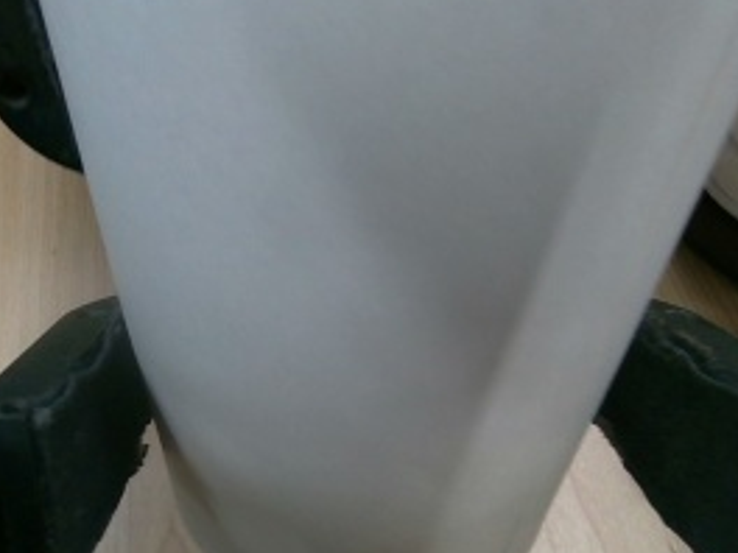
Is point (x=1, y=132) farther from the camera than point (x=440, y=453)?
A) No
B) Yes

B) Yes

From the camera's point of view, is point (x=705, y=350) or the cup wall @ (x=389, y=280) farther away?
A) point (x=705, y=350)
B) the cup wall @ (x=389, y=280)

A) point (x=705, y=350)

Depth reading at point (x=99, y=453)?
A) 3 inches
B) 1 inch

A) 3 inches

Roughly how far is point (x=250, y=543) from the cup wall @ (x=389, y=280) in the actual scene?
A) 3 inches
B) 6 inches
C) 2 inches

C) 2 inches

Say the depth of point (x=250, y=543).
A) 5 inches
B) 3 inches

B) 3 inches

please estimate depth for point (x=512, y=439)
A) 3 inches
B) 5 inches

A) 3 inches

